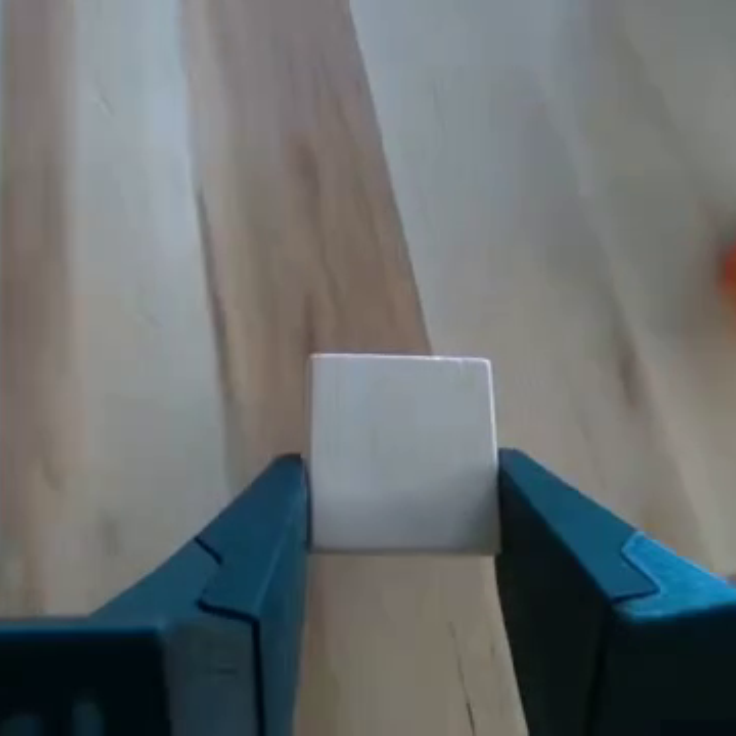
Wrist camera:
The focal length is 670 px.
**Tell me how wide the plain wood cube is.**
0.028 m

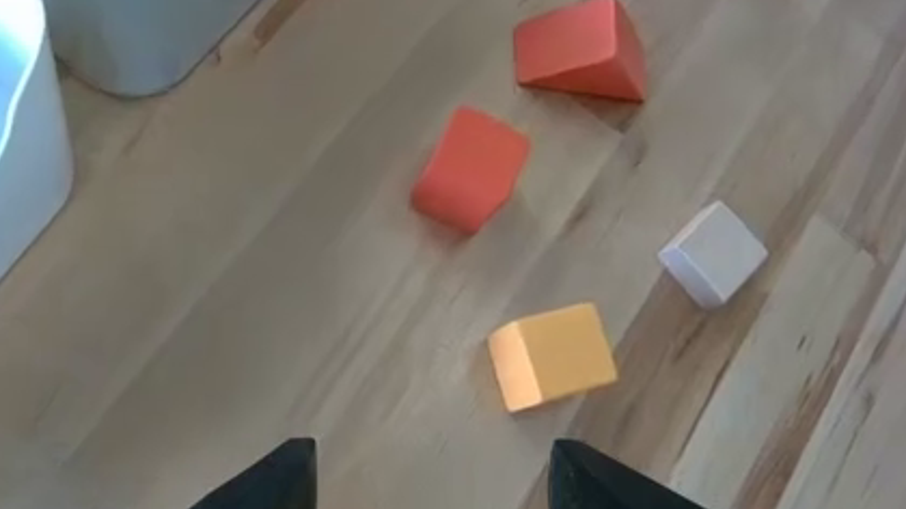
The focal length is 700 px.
**Tell me how wide the small pale cube is.**
0.035 m

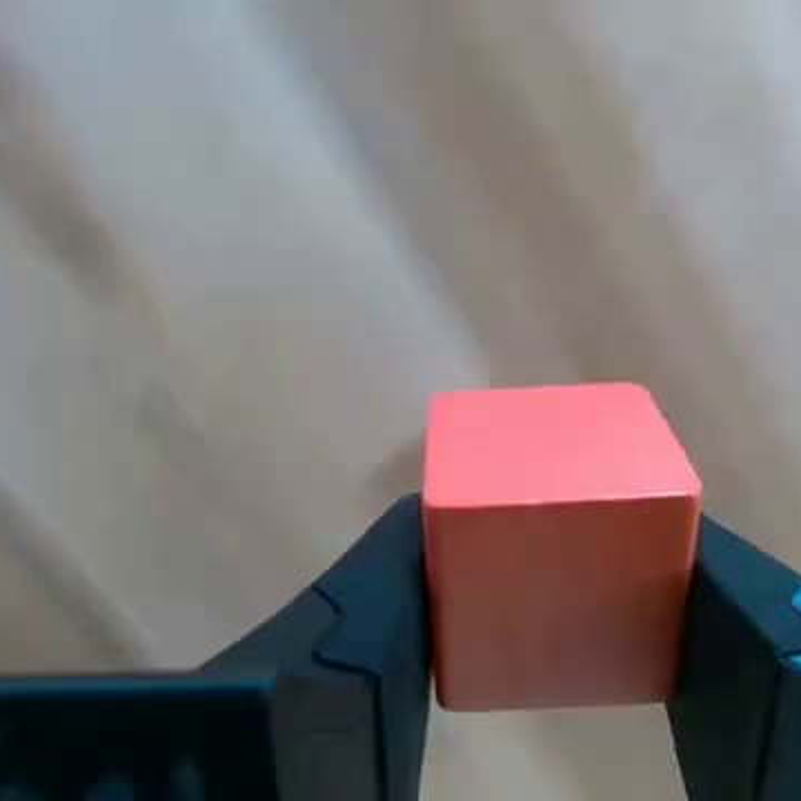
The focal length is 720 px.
**Tell me how wide the red cube is.**
0.029 m

